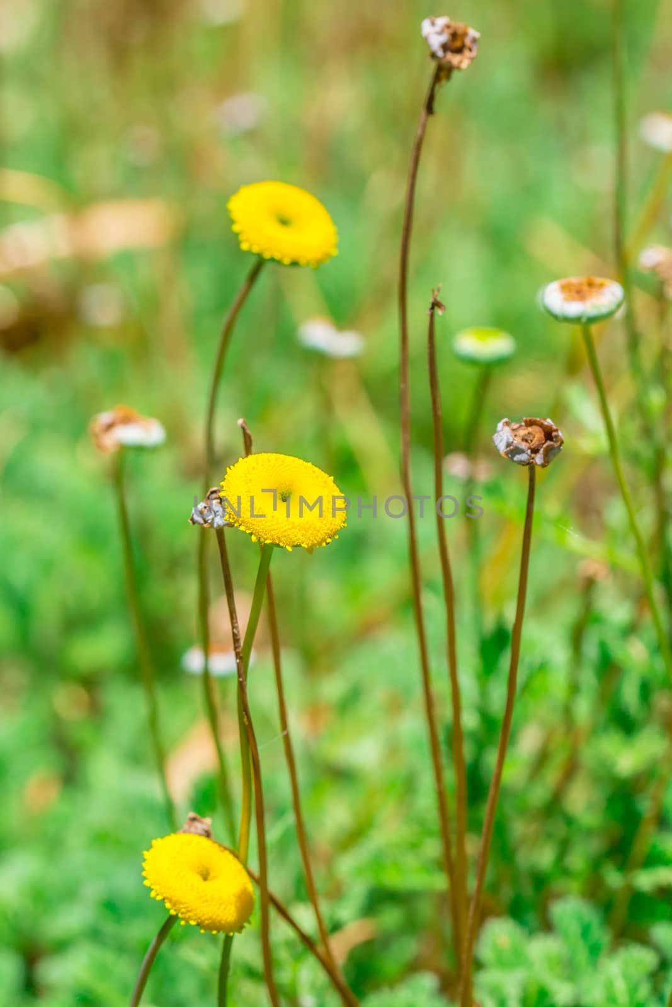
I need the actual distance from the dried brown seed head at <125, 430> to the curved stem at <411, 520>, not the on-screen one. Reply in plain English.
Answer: Best guess: 5.1 cm.
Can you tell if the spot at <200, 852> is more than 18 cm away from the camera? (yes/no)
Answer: No
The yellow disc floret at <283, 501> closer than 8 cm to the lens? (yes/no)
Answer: No
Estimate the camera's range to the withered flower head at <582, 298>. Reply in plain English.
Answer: Maybe 16.9 cm.
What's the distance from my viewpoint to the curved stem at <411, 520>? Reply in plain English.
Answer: 16.4 cm.
